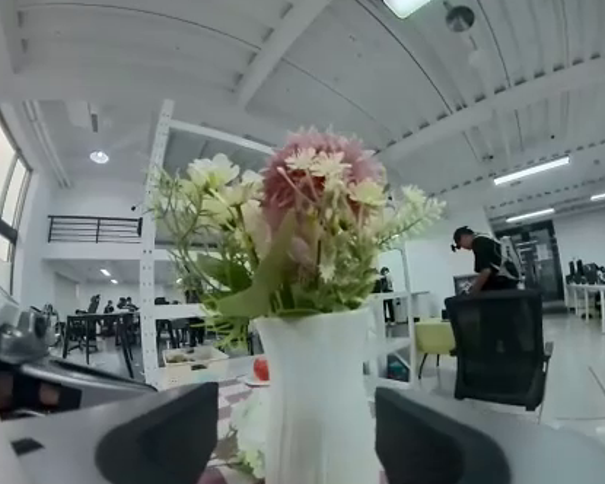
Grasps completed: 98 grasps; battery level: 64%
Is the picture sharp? No, the picture looks somewhat soft and blurry.
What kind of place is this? A large indoor workspace
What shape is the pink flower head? The pink flower head is roughly round and fluffy.
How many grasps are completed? 98 grasps have been completed.
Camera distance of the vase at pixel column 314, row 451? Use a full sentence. The vase at pixel column 314, row 451 has a depth from the camera of 0.3 feet.
